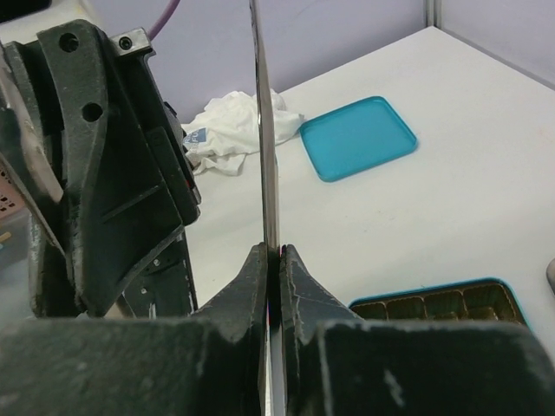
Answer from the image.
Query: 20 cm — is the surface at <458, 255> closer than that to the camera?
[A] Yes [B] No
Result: [B] No
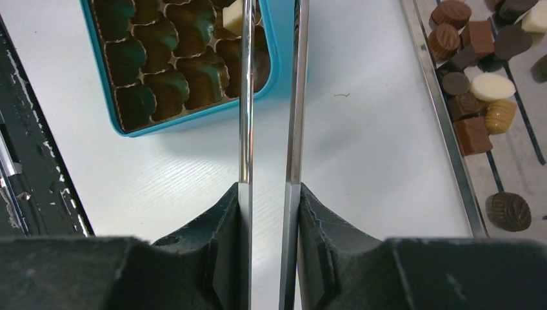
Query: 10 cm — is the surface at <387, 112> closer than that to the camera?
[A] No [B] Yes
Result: [A] No
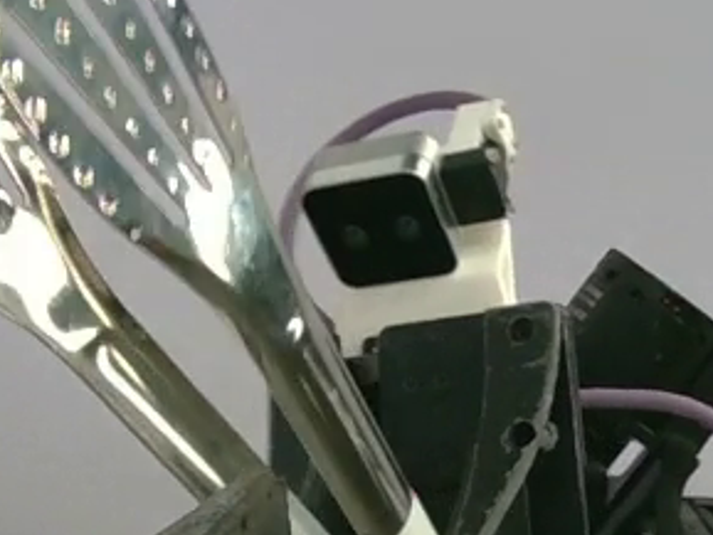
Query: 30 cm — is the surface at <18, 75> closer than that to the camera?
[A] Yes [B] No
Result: [A] Yes
